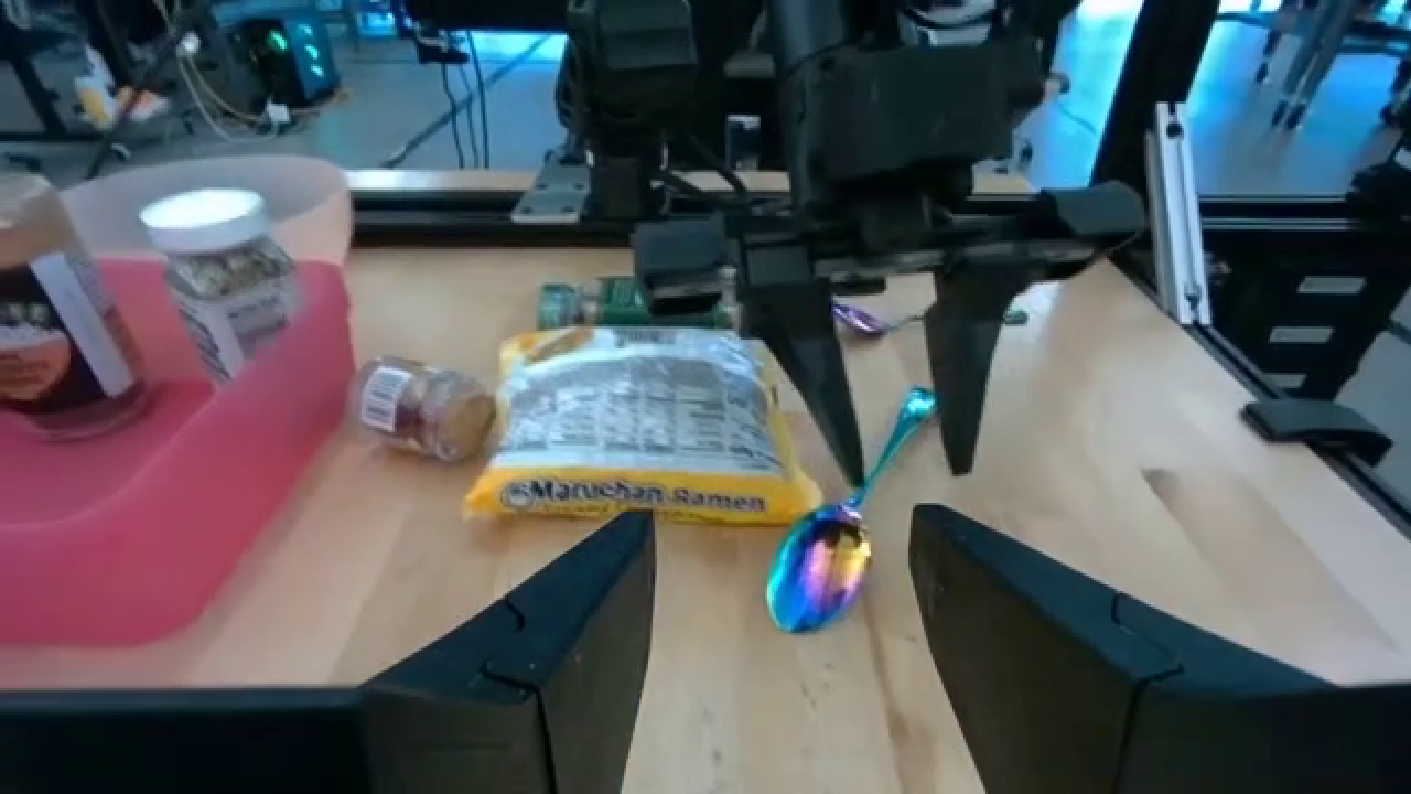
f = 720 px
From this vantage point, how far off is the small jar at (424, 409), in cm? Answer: 31.5 cm
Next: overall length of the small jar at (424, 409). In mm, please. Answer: 60 mm
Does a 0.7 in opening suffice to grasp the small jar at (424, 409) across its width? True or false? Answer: false
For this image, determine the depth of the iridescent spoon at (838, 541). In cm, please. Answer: 26.6 cm
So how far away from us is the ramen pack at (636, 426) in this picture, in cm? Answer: 29.3 cm
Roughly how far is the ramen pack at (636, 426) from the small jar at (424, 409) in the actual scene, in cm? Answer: 9.9 cm
